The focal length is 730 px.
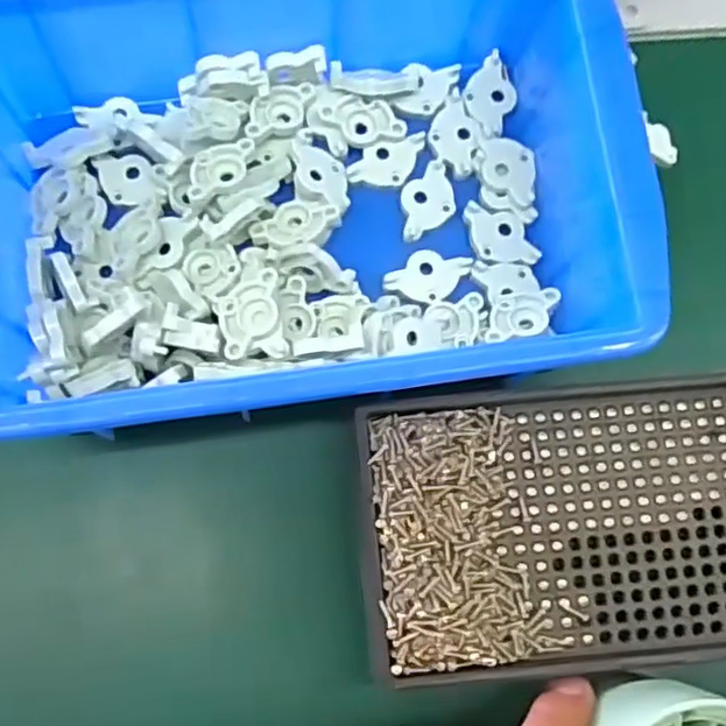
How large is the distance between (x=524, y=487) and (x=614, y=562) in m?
0.04

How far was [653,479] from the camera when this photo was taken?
24.9cm

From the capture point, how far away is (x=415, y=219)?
26.7 cm

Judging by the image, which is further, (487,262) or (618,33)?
(487,262)

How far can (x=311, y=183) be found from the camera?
26.1 centimetres

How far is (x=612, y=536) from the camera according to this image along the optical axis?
0.24 meters

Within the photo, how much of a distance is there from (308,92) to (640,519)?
0.611 ft

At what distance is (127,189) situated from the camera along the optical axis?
0.851ft

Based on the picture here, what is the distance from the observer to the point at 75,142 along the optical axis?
256 millimetres

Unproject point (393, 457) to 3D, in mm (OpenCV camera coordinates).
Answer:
(9, 30, 234)

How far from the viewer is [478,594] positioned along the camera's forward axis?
0.23 metres

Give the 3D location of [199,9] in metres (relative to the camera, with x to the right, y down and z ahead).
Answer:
(-0.051, -0.108, 0.235)

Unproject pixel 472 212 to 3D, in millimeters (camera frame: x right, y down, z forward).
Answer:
(38, -52, 270)

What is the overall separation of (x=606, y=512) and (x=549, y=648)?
4.8 centimetres

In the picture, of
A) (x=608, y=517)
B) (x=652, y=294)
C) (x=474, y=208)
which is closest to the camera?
(x=652, y=294)

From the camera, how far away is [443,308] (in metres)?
0.26

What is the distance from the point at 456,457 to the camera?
238mm

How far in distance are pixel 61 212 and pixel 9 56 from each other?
0.05 metres

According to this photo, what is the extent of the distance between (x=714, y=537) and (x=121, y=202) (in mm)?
231

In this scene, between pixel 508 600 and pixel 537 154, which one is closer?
pixel 508 600

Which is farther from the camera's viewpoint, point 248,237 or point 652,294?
point 248,237

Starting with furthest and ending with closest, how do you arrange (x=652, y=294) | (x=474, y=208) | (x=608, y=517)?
1. (x=474, y=208)
2. (x=608, y=517)
3. (x=652, y=294)

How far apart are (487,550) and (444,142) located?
145 mm
